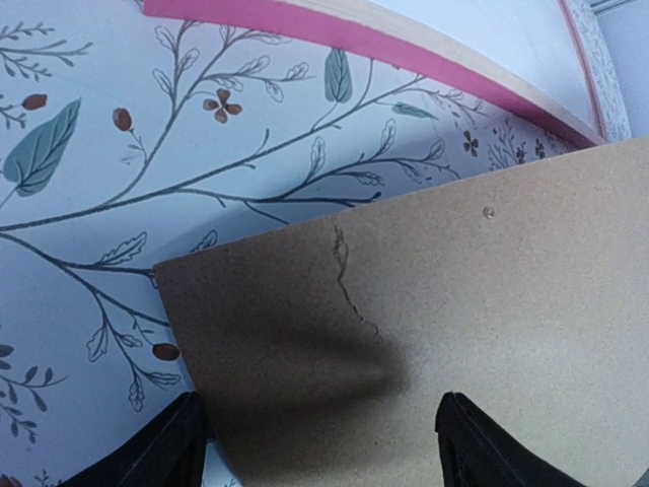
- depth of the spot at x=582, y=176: 12.3cm
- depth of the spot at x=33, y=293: 7.4cm
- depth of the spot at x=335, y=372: 10.4cm
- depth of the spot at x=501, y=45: 20.0cm
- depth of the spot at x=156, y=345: 9.2cm
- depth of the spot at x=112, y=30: 8.6cm
